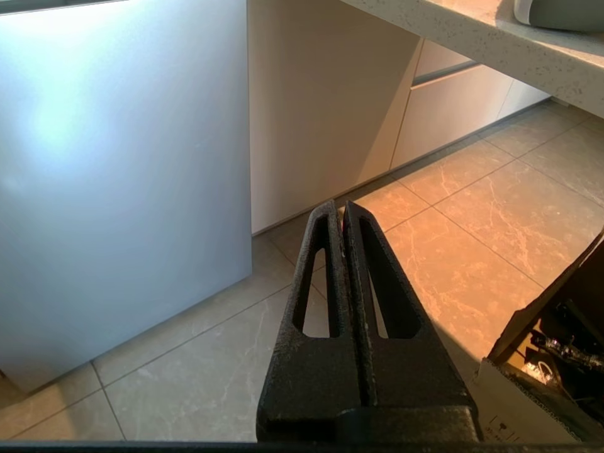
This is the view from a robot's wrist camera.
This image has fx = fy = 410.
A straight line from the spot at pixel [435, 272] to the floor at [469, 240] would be 8.2 inches long.
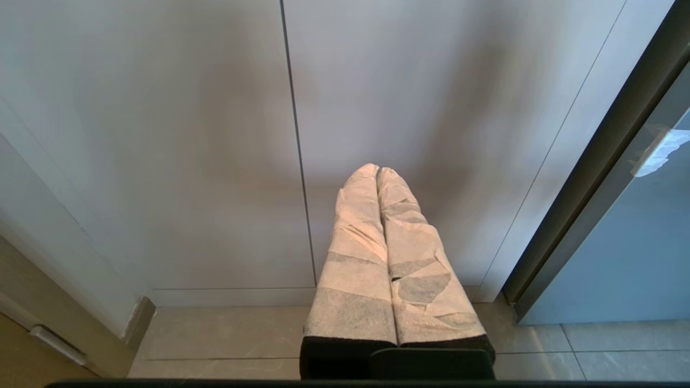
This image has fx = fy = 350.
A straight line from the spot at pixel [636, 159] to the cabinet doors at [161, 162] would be 32.3 inches long.
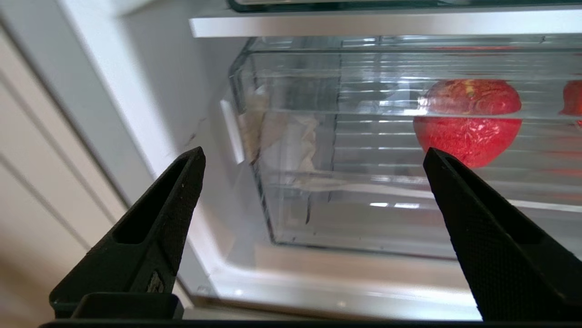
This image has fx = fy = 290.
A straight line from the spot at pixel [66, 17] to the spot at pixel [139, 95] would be 2.1 inches long.
